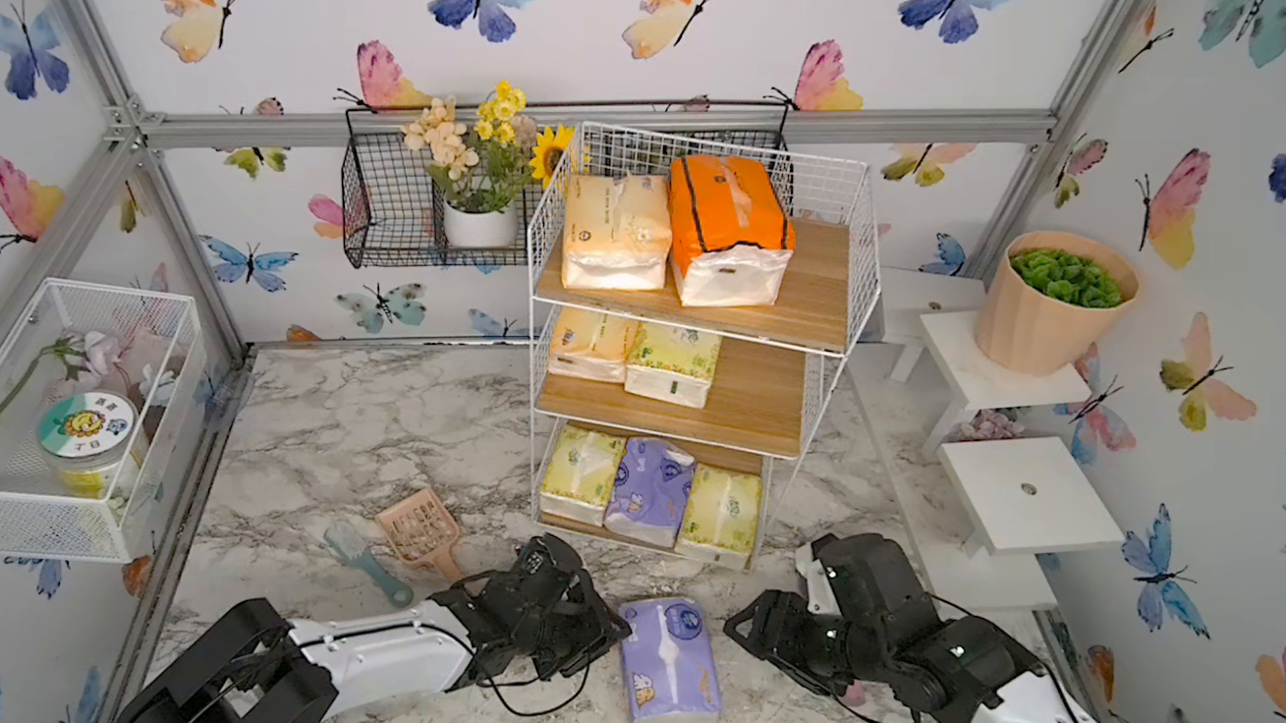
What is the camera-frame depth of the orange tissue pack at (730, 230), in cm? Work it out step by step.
Physical size ≈ 11.6 cm
Opposite edges: (665, 230), (796, 230)
Size in the image = 796 − 665 = 131 px
Focal length ≈ 740 px
Depth = focal length × physical size ÷ size in the image = 740 × 11.6 ÷ 131 = 65.5 cm
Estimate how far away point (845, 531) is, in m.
1.01
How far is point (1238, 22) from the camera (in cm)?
71.7
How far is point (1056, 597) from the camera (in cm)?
93.1
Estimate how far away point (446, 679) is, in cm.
61.6
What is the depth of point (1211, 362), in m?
0.74
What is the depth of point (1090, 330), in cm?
82.2
